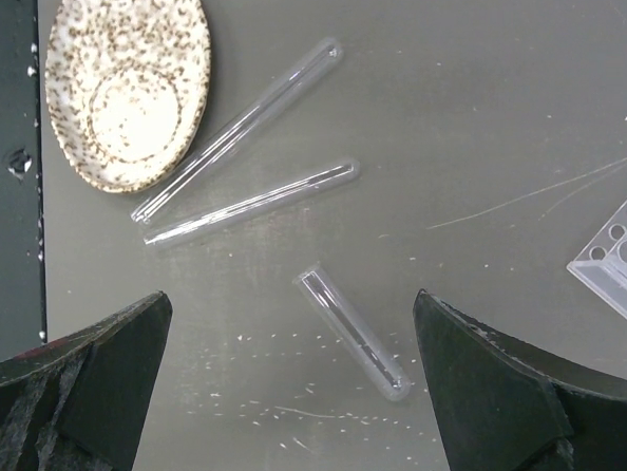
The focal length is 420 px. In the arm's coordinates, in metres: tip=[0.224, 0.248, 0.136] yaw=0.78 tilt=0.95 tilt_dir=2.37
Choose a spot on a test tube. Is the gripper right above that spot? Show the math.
Test tube: pixel (324, 56)
Where the gripper would land: (299, 295)
Gap right in the picture ≈ 0.016 m
Gap up in the picture ≈ 0.164 m
Picture right, in the arm's axes = (cos(yaw), sin(yaw)) = (cos(0.78), sin(0.78)) = (0.711, 0.703)
Picture up, in the arm's axes = (-sin(yaw), cos(yaw)) = (-0.703, 0.711)
Move = gap right × picture right + gap up × picture up = 0.016 × (0.711, 0.703) + 0.164 × (-0.703, 0.711) = (-0.104, 0.128) m
Target = tip + move = (0.224, 0.248) + (-0.104, 0.128) = (0.120, 0.376) m
Length of the move = √((-0.104)² + 0.128²) = 0.165 m
Lined up (within 0.02 m)? 0.165 ≥ 0.02, so no
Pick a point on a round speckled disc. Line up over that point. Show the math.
Round speckled disc: pixel (129, 53)
Where the gripper would land: (299, 295)
Gap right in the picture ≈ -0.119 m
Gap up in the picture ≈ 0.166 m
Picture right, in the arm's axes = (cos(yaw), sin(yaw)) = (cos(0.78), sin(0.78)) = (0.711, 0.703)
Picture up, in the arm's axes = (-sin(yaw), cos(yaw)) = (-0.703, 0.711)
Move = gap right × picture right + gap up × picture up = -0.119 × (0.711, 0.703) + 0.166 × (-0.703, 0.711) = (-0.201, 0.034) m
Target = tip + move = (0.224, 0.248) + (-0.201, 0.034) = (0.023, 0.282) m
Length of the move = √((-0.201)² + 0.034²) = 0.204 m
Lined up already (within 0.02 m)? 0.204 ≥ 0.02, so no
